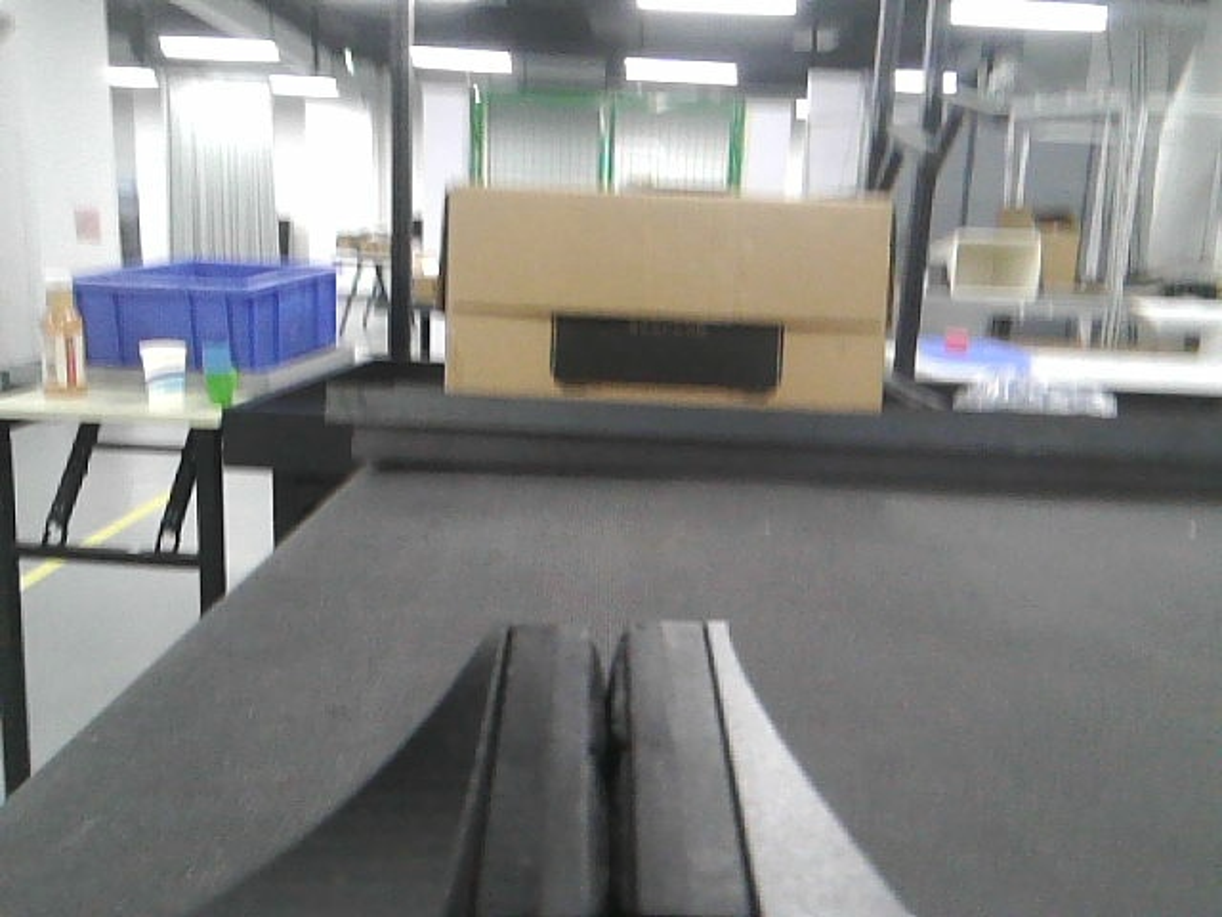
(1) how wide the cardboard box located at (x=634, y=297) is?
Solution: Something like 0.21 meters.
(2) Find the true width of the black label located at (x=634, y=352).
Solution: Around 0.07 meters, I'd say.
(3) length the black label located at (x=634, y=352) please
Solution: About 0.24 meters, I think.
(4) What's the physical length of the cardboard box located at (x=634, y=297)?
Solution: Approximately 0.46 meters.
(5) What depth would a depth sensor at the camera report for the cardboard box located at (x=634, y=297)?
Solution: Around 0.98 meters.
